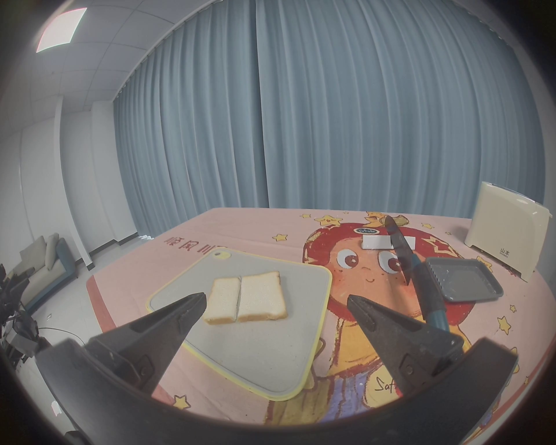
[request] is the surface at (x=302, y=195) behind the grey board at (x=261, y=354) depth-wise
A) No
B) Yes
[reply] B) Yes
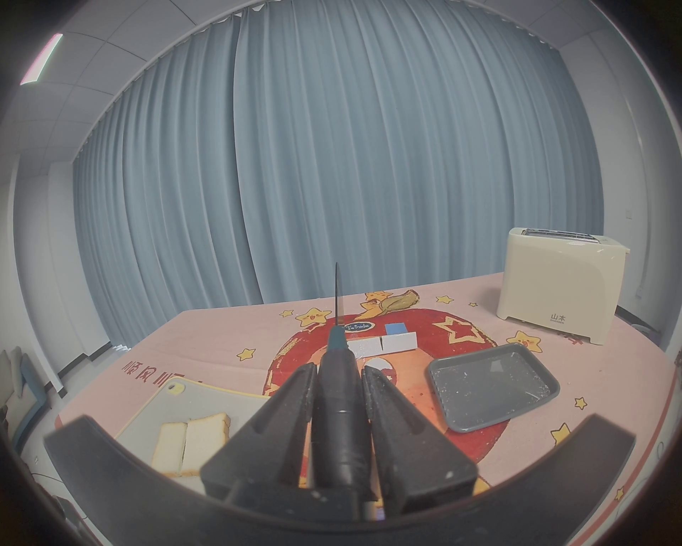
[request] is the grey tray at (x=490, y=384) behind the surface at (x=216, y=131) depth-wise
A) No
B) Yes
[reply] A) No
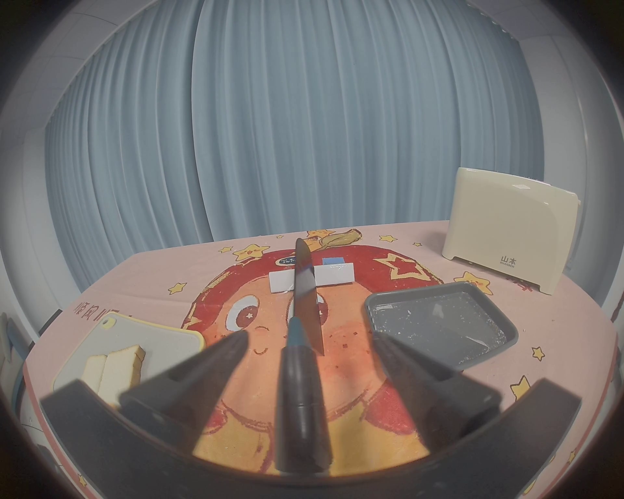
[request] is the grey tray at (x=441, y=324) behind the small white card at (x=335, y=275) depth-wise
A) No
B) Yes
[reply] A) No
